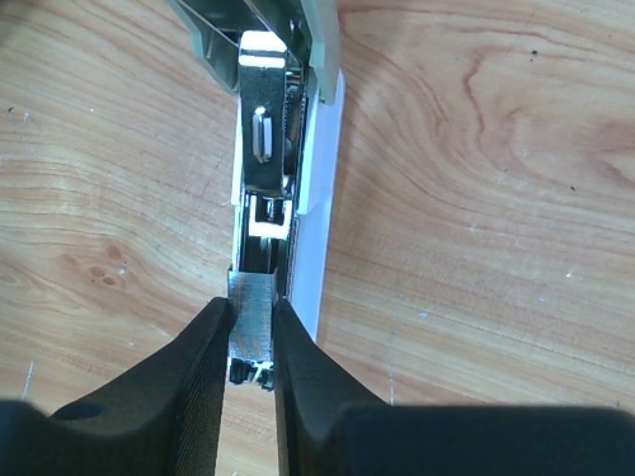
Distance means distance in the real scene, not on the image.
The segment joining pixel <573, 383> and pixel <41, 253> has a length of 7.4 inches.
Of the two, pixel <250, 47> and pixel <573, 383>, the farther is pixel <573, 383>.
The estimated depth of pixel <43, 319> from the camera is 7.9 inches.
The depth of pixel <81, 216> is 7.4 inches.
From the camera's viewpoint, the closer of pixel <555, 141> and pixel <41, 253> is pixel <555, 141>.
